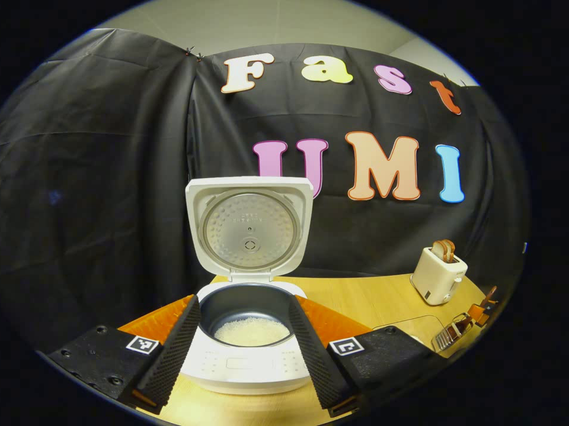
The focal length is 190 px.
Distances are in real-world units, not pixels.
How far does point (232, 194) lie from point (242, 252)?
13.6cm

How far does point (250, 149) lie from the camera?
746 millimetres

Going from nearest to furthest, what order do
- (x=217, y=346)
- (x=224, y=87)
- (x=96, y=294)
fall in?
(x=217, y=346) → (x=96, y=294) → (x=224, y=87)

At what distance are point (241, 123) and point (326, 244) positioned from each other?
683mm

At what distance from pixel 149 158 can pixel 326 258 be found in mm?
831

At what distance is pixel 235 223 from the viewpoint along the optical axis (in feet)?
1.12

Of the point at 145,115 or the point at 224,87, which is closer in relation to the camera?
the point at 145,115

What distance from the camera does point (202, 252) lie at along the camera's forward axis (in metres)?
0.34

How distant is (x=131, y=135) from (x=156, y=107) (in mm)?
191

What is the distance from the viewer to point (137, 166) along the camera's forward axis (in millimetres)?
479

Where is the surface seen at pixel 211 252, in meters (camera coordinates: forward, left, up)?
(0.350, 0.144, -0.090)

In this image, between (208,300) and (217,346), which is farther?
(208,300)

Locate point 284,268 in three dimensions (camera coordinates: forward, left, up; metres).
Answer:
(0.391, -0.004, -0.136)

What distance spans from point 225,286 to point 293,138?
0.64 metres

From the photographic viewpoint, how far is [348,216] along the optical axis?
2.363ft

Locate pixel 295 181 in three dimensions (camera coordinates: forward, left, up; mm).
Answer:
(320, -20, 60)

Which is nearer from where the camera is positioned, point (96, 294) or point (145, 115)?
point (96, 294)

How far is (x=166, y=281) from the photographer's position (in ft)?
2.04

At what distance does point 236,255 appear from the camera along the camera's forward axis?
36.6 cm

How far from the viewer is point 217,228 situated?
1.104 feet

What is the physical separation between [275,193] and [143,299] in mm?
668

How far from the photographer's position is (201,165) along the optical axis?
69.6 centimetres

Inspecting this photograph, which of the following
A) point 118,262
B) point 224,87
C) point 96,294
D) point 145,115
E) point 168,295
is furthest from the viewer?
point 224,87
